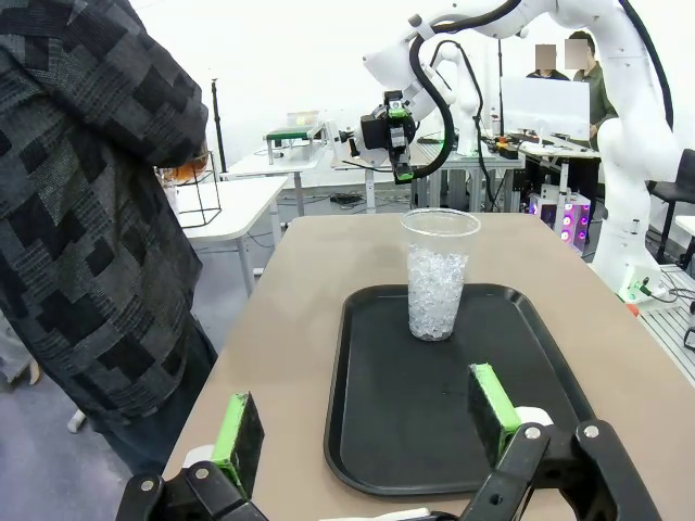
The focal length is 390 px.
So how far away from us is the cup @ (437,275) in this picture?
42.4 cm
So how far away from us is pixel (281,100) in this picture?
326.9 cm
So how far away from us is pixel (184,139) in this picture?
42.2 cm
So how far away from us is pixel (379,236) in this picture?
78.8 cm
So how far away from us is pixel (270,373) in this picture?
43.8 cm
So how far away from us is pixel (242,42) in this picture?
301.2 cm
